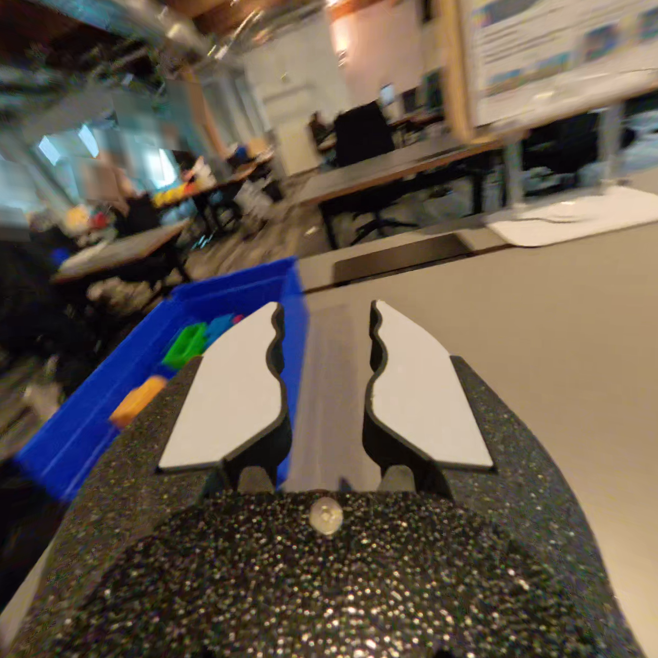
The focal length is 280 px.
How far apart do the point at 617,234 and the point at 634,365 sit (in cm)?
26.7

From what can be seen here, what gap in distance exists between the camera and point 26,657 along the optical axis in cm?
3.8

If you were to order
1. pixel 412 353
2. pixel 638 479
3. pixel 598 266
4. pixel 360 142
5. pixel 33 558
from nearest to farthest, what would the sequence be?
pixel 412 353
pixel 638 479
pixel 598 266
pixel 33 558
pixel 360 142

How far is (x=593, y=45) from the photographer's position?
1.267 ft

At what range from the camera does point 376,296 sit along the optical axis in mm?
450

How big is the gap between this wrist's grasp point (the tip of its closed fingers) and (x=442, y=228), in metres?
0.534

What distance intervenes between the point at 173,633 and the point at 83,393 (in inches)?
13.36

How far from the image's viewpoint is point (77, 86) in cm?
485.6

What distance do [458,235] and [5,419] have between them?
314.7 cm

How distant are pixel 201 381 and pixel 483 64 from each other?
580 millimetres

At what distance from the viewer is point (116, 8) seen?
3003mm

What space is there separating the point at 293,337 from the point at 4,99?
7.436 metres

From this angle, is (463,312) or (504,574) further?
(463,312)

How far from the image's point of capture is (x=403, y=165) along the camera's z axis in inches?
61.71

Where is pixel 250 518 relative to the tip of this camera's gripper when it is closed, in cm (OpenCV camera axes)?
(-1.4, 4.3, -9.5)

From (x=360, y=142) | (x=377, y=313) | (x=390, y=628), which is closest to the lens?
(x=390, y=628)

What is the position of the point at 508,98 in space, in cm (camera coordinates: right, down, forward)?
(27.2, -34.9, 41.8)

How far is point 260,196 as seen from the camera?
13.062 ft

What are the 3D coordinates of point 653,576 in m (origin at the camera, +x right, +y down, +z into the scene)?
(0.181, 0.138, 0.154)

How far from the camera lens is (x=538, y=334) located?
0.300 metres

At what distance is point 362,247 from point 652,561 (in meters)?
0.567

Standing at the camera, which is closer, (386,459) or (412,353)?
(386,459)

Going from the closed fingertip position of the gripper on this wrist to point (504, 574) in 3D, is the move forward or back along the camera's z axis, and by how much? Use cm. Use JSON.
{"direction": "back", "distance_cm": 10.0}

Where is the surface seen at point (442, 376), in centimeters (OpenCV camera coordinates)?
(3.6, 1.5, 8.6)

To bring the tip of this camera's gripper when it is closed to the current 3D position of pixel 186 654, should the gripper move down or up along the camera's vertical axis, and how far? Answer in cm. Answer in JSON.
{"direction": "down", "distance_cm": 5.2}

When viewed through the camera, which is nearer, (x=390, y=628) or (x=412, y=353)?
(x=390, y=628)

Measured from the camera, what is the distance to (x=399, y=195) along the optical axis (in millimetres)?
2053
